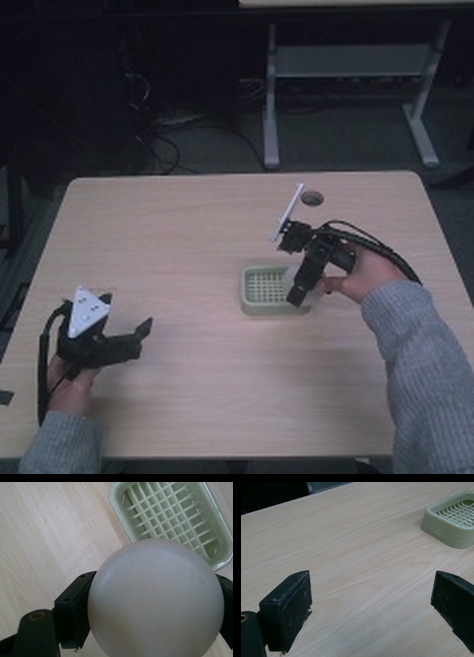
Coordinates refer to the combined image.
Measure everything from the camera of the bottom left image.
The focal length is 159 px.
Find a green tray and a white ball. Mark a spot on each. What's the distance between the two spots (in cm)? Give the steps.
Green tray: pixel (224, 540), depth ≈ 14.9 cm
White ball: pixel (156, 598), depth ≈ 7.0 cm
Difference in the image plane ≈ 8.6 cm
Depth difference = 14.9 - 7.0 = 7.9 cm
Total distance = √(difference in the image plane² + depth difference²) = √(8.6² + 7.9²) = 11.7 cm
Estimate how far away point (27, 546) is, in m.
0.19
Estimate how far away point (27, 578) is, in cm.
19.6
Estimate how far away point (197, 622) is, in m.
0.07
